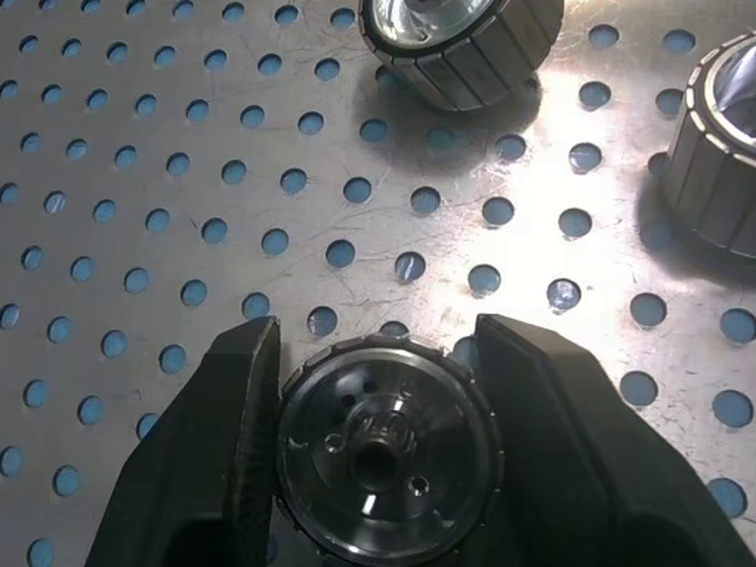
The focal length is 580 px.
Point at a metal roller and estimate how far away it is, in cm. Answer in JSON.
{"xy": [459, 5], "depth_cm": 10.3}
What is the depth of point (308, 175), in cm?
13.0
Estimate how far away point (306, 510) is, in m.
0.09
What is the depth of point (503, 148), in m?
0.12
